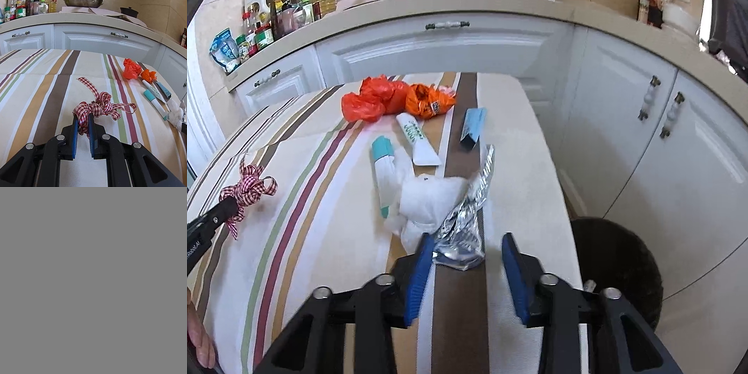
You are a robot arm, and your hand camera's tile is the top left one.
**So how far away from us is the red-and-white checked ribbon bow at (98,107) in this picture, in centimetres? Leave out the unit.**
12.7

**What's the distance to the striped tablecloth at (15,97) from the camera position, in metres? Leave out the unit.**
0.160

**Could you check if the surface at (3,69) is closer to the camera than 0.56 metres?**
Yes.

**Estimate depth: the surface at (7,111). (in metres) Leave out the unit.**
0.132

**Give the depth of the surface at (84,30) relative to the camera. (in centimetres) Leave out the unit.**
49.3

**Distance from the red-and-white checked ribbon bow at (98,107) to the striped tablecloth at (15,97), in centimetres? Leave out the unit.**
16.5

